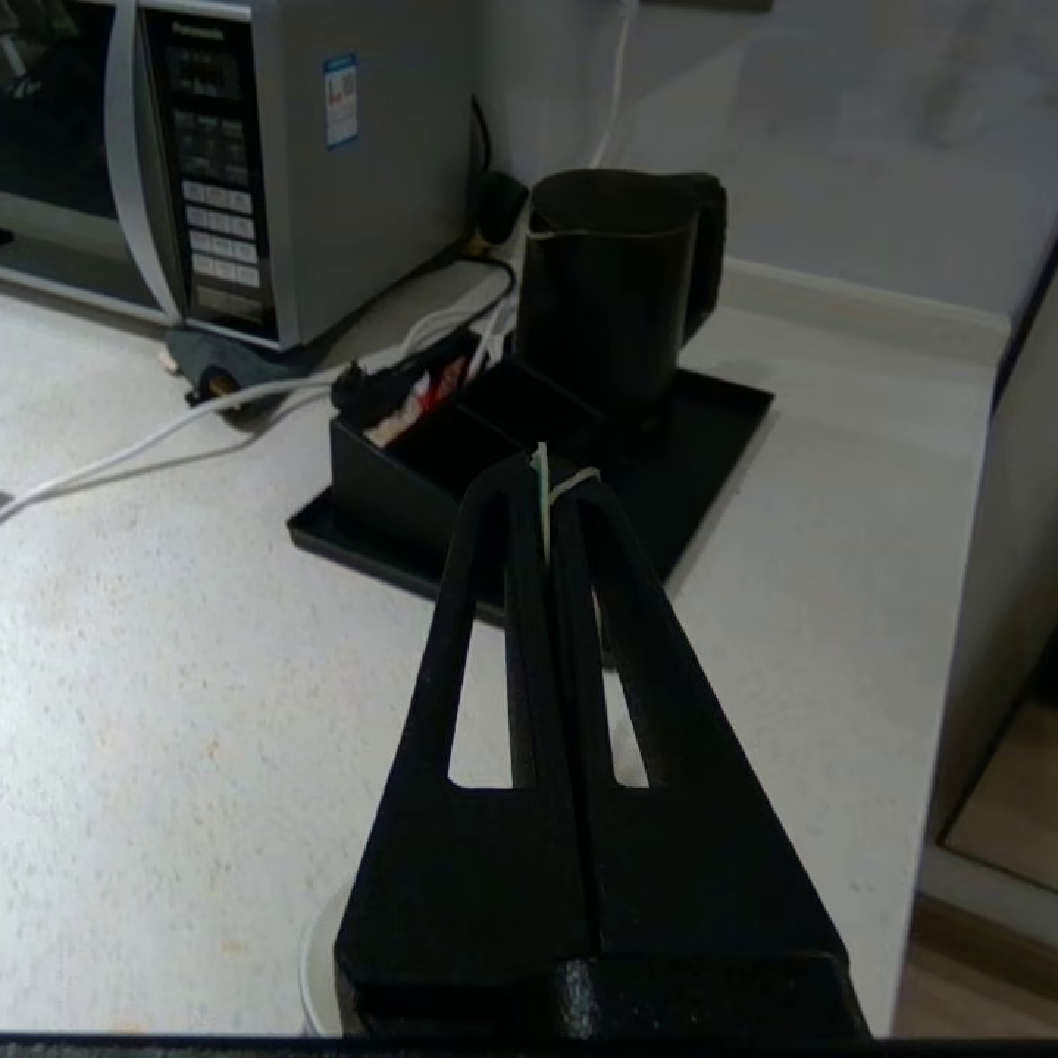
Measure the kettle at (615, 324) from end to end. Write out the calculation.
True size ≈ 17.3 cm
Edges: (605, 415), (632, 173)
Size in the image = √((632 - 605)² + (415 - 173)²) = 244 px
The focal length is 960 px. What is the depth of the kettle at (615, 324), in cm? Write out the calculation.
Depth = focal length × true size / size in the image = 960 × 17.3 / 244 = 68.1 cm
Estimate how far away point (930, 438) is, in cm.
78.1
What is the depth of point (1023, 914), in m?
1.234
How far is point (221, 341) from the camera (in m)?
0.790
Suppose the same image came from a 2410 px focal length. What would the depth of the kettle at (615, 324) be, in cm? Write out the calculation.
Depth = focal length × true size / size in the image = 2410 × 17.3 / 244 = 170.9 cm
